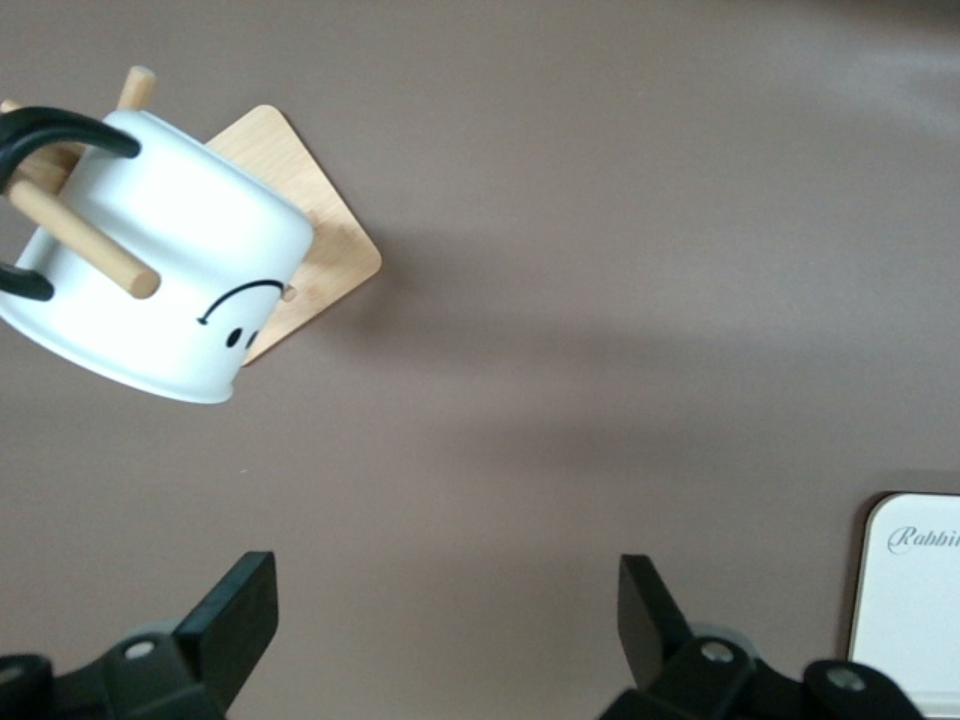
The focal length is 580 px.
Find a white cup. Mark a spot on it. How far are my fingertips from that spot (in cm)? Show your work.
Where the fingertips would meet: pixel (448, 586), depth ≈ 16.4 cm
White cup: pixel (225, 240), depth ≈ 21.2 cm
Forward = object depth − fingertip depth = 21.2 − 16.4 = 4.8 cm
Right of the fingertips ≈ -8.5 cm
Down from the fingertips ≈ -10.8 cm
Total distance = √(forward² + right² + down²) = √(4.8² + (-8.5)² + (-10.8)²) = 14.6 cm
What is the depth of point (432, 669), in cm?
53.3
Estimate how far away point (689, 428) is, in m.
0.526
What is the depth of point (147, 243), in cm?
20.1
